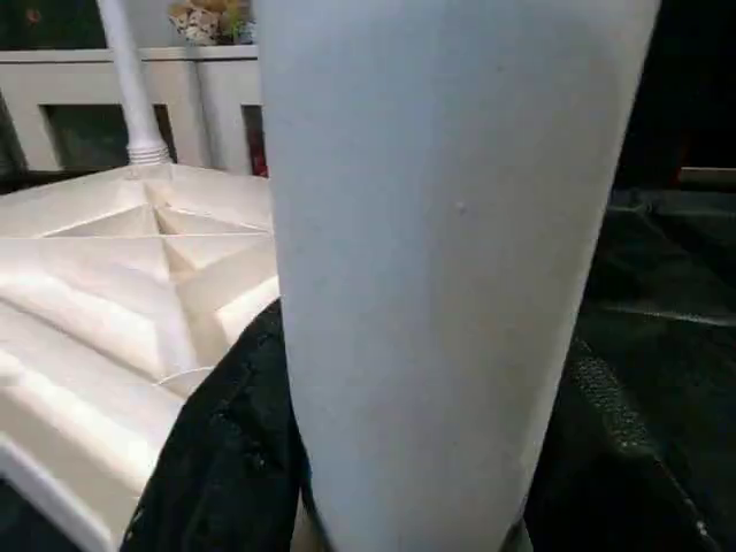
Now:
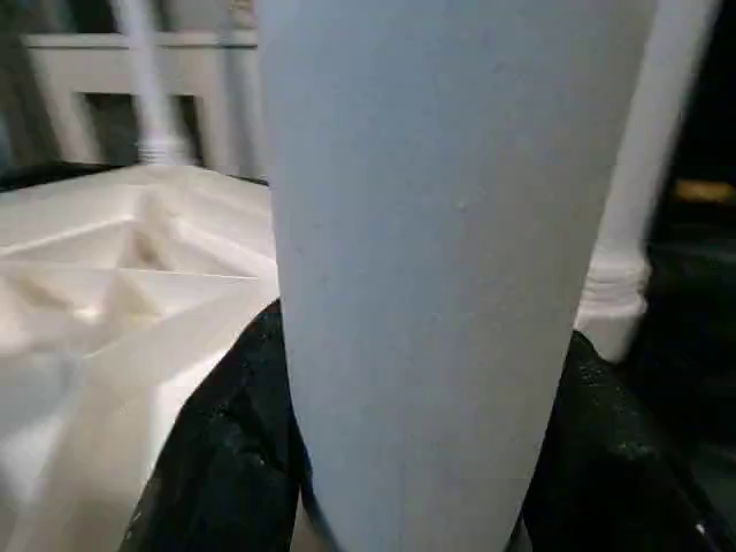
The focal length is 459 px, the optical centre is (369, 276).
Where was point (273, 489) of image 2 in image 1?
on the gripper
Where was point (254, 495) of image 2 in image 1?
on the gripper
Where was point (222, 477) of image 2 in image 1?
on the gripper
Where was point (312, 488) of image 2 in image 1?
on the gripper
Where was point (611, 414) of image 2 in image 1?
on the gripper
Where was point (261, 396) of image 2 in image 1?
on the gripper
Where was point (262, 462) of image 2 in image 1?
on the gripper
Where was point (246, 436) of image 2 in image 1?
on the gripper
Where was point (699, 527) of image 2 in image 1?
on the gripper
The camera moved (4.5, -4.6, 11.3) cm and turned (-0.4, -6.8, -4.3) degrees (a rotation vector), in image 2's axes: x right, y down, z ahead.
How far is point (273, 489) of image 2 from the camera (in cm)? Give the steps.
Match in image 1: it moves with the camera, so can't triangulate
Depth ~ 6.8 cm
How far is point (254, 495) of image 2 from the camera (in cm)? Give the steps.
Match in image 1: it moves with the camera, so can't triangulate
Depth ~ 6.5 cm
